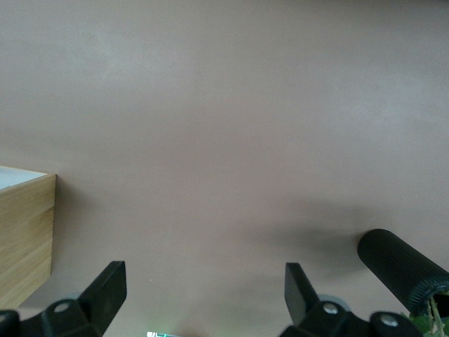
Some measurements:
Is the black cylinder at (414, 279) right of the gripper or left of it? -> Right!
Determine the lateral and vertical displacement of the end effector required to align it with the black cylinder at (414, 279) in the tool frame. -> It's 32.3 centimetres right and 15.2 centimetres down in the gripper's frame.
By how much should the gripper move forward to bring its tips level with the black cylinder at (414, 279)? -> 26.0 centimetres along the approach axis.
